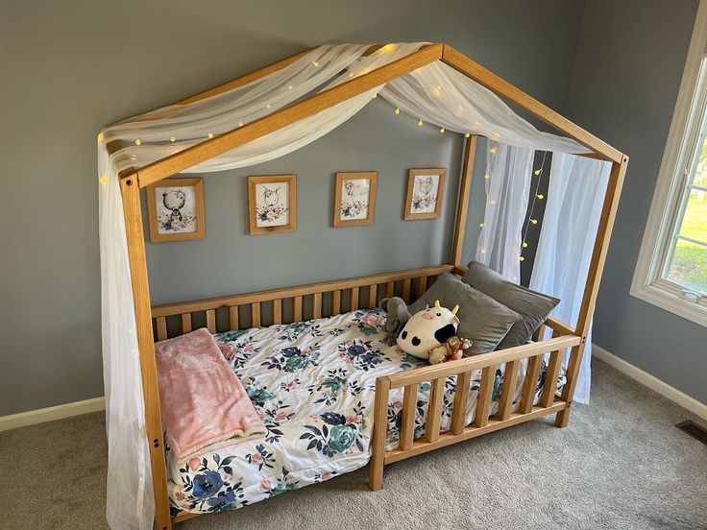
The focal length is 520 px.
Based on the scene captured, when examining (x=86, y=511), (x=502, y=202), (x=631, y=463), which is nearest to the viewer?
(x=86, y=511)

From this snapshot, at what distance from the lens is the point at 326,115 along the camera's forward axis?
242cm

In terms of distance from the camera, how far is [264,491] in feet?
7.22

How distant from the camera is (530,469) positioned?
264 cm

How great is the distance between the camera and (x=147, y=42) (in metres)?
2.49

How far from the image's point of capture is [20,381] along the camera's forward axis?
2770mm

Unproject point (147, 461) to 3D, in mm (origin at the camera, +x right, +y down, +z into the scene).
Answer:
(-780, 744, 1975)

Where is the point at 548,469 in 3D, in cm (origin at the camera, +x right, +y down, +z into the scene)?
(99, 104, 265)

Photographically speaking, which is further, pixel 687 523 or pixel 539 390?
pixel 539 390

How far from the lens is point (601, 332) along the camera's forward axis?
3682mm

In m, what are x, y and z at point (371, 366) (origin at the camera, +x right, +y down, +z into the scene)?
(0.10, 0.54, 2.80)

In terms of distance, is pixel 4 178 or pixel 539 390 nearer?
pixel 4 178

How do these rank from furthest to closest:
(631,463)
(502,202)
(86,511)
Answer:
1. (502,202)
2. (631,463)
3. (86,511)

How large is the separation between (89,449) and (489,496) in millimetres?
2011

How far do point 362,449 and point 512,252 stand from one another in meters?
1.56

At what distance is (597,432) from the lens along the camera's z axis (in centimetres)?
295

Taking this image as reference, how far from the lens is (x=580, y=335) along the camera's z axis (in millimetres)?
2812

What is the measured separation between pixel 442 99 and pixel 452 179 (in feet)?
3.44

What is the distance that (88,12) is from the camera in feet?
7.72

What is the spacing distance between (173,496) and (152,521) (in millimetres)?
130

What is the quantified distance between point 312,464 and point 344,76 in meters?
1.76

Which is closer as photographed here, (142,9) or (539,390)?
(142,9)

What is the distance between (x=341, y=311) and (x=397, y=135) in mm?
1179
